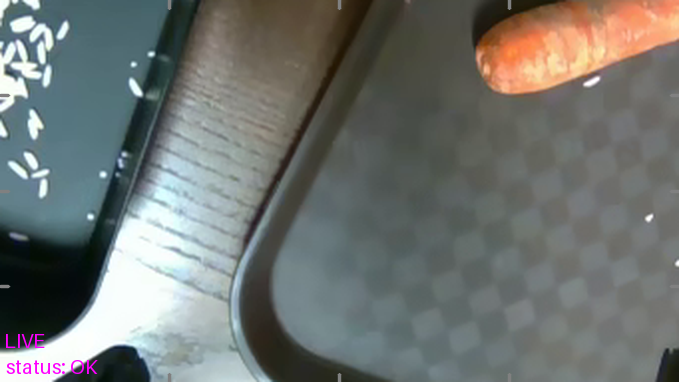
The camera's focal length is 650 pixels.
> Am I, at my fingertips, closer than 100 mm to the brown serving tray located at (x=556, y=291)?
no
